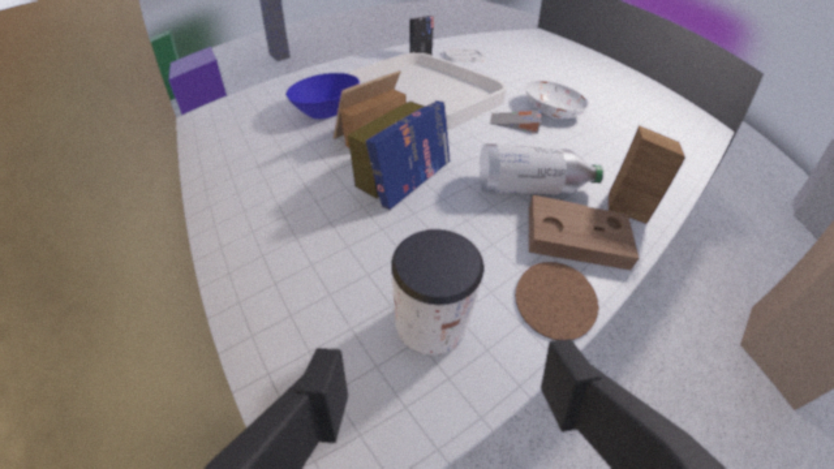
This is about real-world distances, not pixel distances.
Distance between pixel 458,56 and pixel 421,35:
13 cm
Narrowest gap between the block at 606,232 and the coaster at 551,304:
1 cm
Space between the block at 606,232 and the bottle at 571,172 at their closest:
1 cm
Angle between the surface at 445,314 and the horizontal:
90°
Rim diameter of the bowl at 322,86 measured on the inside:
14 cm
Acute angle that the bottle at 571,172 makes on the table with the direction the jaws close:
1°
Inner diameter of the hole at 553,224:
3 cm
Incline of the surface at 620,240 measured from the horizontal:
0°
